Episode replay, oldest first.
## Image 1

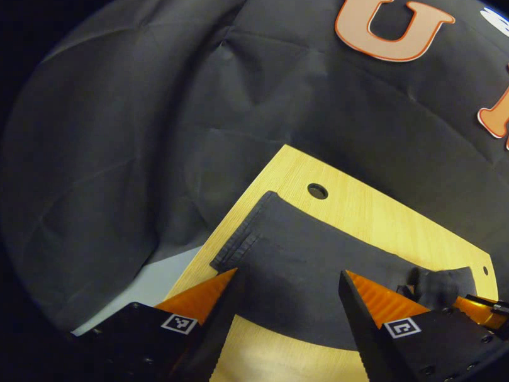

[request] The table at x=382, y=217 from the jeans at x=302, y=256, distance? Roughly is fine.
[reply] 31 centimetres
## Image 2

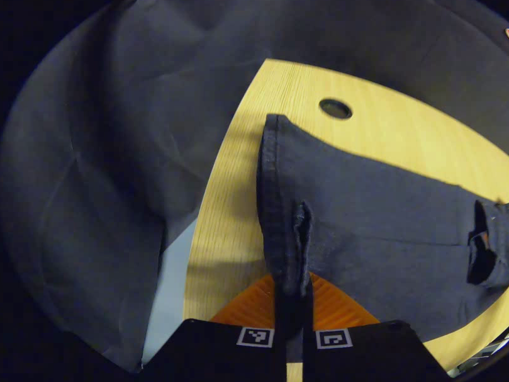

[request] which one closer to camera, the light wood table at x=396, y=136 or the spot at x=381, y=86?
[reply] the light wood table at x=396, y=136
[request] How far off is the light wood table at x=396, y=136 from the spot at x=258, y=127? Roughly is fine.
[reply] 24 centimetres
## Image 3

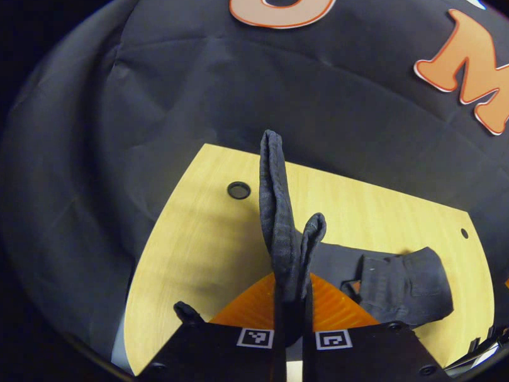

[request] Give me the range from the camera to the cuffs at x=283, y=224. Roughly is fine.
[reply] 16 centimetres
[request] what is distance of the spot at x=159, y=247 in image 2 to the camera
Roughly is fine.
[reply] 76 centimetres
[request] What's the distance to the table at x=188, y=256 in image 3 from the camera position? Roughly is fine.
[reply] 36 centimetres
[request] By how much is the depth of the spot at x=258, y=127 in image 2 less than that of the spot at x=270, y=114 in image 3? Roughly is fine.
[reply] 23 centimetres
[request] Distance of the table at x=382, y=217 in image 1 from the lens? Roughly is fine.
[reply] 47 centimetres
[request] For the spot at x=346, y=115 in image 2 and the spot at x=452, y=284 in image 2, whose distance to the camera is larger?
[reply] the spot at x=346, y=115 in image 2
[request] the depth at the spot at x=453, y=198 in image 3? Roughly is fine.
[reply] 53 centimetres
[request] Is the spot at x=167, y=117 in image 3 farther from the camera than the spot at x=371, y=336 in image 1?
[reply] yes
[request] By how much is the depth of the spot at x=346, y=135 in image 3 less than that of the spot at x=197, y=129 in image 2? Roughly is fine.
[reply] 9 centimetres
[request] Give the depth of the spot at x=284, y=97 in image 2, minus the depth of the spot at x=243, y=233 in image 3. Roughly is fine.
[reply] -11 centimetres
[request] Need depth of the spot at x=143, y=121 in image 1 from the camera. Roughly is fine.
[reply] 48 centimetres
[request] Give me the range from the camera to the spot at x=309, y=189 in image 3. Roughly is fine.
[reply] 54 centimetres
